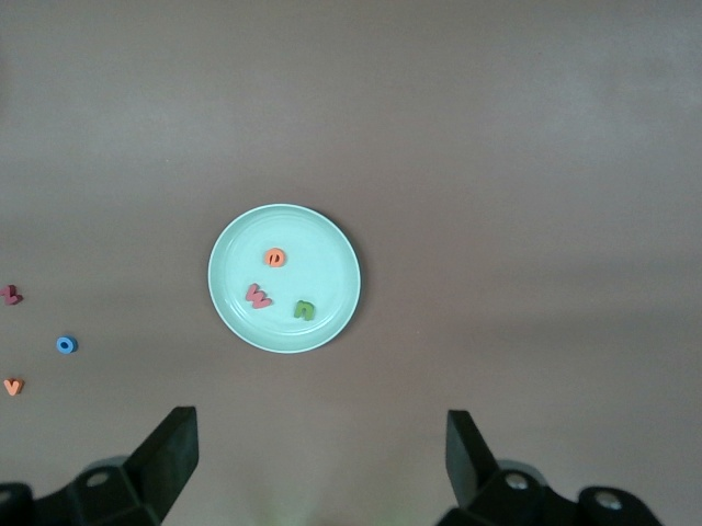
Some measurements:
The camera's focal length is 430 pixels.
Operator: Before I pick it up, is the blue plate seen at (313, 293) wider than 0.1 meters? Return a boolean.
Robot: true
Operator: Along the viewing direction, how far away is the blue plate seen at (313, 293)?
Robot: Approximately 56.7 centimeters.
